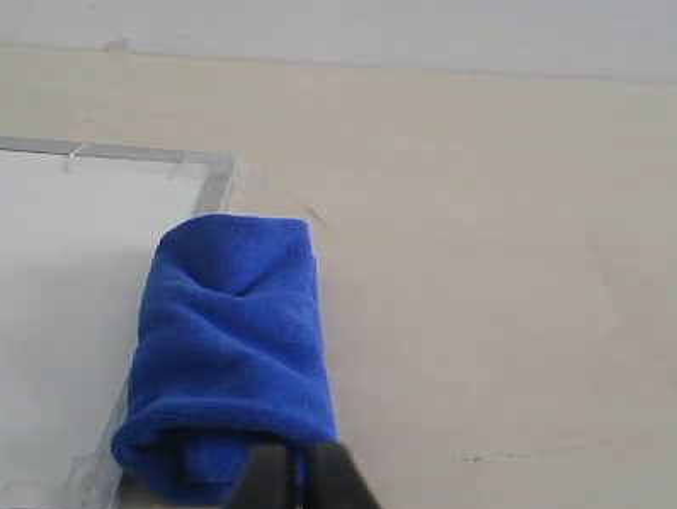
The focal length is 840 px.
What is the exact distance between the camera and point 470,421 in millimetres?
356

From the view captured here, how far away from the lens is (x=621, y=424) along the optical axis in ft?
1.175

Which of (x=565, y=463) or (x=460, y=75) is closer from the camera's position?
(x=565, y=463)

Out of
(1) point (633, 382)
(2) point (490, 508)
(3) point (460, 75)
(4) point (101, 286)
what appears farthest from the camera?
(3) point (460, 75)

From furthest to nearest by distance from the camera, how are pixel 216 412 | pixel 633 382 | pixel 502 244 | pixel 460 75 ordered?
pixel 460 75
pixel 502 244
pixel 633 382
pixel 216 412

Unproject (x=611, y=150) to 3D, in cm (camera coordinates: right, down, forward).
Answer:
(17.8, -6.8, 56.0)

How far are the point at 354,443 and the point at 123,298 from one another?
14.6 cm

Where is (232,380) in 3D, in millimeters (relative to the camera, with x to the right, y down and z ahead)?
(-38, 45, 299)

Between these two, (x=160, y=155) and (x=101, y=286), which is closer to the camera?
(x=101, y=286)

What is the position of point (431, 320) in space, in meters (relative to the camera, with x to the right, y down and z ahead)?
(0.045, 0.032, 0.410)

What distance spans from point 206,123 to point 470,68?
215mm

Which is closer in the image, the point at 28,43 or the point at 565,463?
the point at 565,463

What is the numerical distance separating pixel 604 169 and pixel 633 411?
21.7 cm

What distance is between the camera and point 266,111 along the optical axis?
595 millimetres

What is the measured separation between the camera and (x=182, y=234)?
37.5 centimetres

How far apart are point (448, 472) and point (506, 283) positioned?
0.439 feet

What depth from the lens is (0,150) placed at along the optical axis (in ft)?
1.754

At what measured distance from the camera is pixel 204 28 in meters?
0.658

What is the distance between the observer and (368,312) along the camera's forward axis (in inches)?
16.32

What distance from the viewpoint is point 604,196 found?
20.18 inches

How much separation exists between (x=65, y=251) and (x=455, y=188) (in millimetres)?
231

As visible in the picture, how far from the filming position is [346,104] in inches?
23.88

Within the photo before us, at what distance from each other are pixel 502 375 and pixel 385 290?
0.259ft
